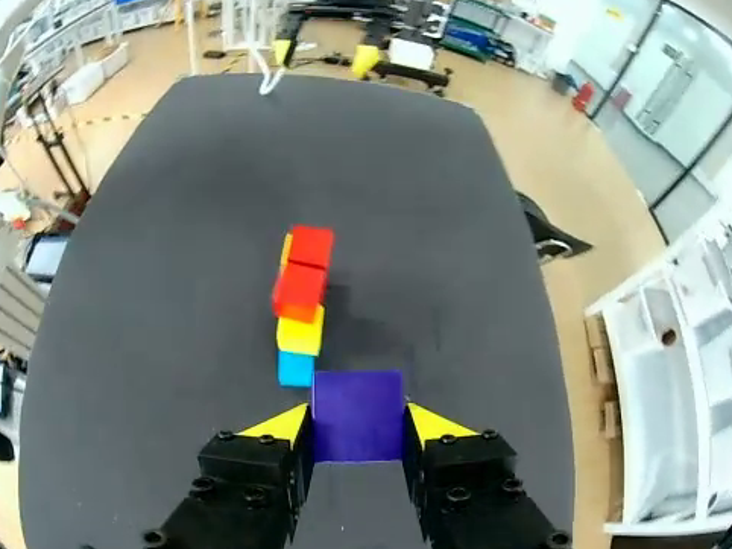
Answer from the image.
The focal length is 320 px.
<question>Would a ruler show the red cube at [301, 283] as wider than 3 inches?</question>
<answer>No</answer>
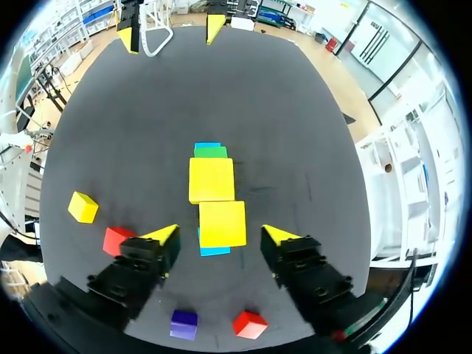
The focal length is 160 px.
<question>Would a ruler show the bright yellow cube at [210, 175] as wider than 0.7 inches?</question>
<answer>Yes</answer>
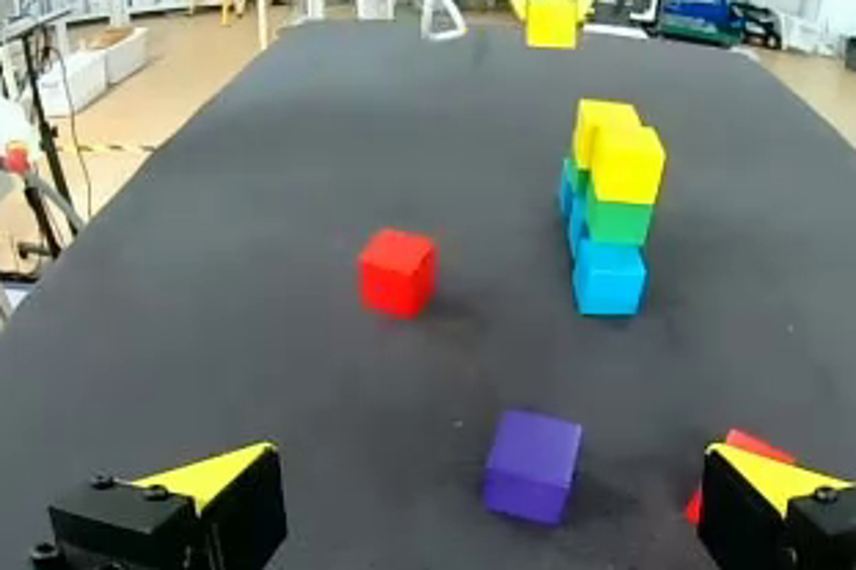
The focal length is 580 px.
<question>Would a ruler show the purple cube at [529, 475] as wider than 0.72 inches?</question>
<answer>Yes</answer>
